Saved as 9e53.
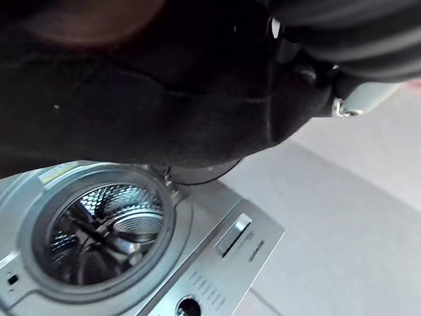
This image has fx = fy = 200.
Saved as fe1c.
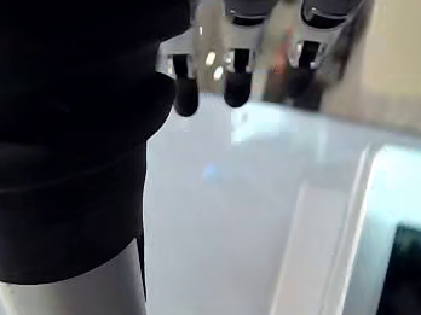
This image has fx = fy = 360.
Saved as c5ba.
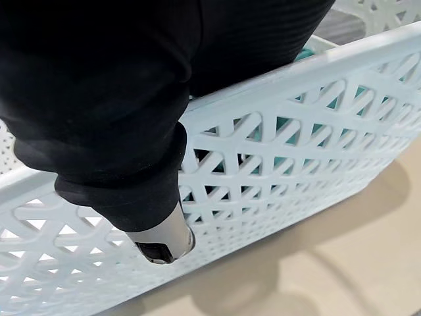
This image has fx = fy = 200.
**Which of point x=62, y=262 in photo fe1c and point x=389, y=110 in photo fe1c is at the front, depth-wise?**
point x=62, y=262 in photo fe1c

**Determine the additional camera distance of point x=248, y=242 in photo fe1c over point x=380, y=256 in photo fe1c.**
~568mm

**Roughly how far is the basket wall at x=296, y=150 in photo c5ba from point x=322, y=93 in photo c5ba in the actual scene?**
~31mm

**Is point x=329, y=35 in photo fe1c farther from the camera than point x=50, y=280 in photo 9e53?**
no

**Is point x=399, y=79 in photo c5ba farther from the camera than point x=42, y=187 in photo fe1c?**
yes

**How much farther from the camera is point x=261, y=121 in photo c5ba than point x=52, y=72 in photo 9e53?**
25mm

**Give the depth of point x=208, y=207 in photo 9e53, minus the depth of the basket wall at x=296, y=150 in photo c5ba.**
375mm

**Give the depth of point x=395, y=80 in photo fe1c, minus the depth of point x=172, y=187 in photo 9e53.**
114mm

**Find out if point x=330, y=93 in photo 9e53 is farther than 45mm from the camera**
yes

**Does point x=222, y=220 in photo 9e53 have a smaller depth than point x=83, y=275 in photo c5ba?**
no

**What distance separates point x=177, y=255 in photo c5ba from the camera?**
~100mm

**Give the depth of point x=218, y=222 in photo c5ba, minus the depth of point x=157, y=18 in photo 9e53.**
62mm

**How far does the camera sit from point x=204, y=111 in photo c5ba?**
~80mm

